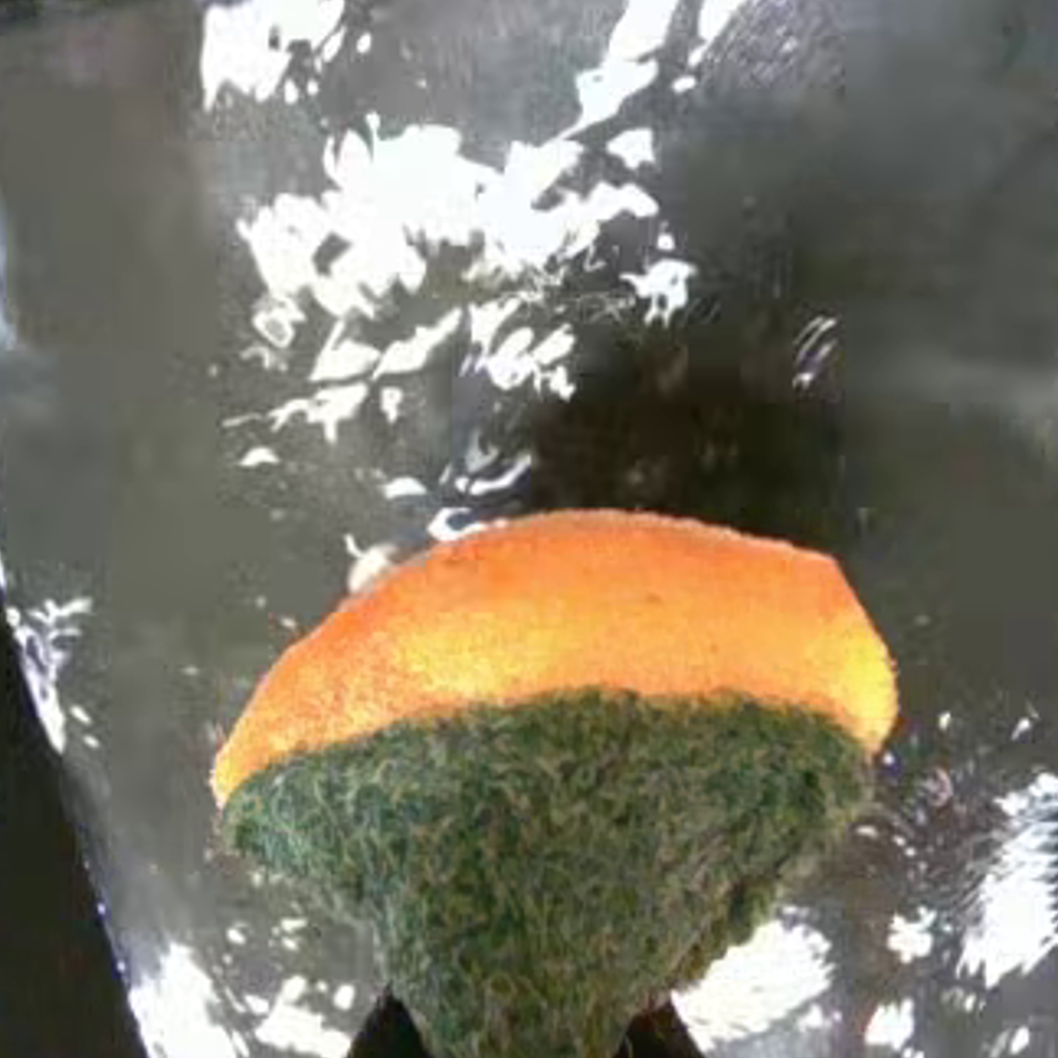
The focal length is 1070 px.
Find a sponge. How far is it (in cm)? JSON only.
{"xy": [548, 751], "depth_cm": 7.8}
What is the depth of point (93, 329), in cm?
15.1
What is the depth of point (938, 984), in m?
0.169
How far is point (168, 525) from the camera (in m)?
0.160
